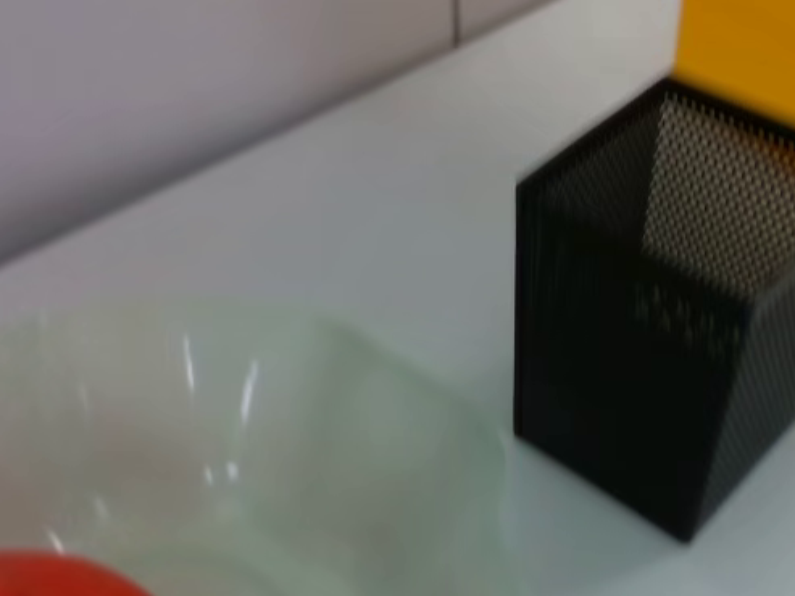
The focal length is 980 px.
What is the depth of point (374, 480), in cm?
29.4
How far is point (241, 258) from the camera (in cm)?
39.8
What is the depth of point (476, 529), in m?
0.259
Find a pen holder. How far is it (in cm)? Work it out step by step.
Location: (692, 239)
Endpoints: (587, 477), (736, 106)
Span in pixels = √((736 - 587)² + (477 - 106)²) = 400 px
Physical span ≈ 12.1 cm
Distance = focal length · physical span / span in pixels = 980 · 12.1 / 400 = 29.6 cm
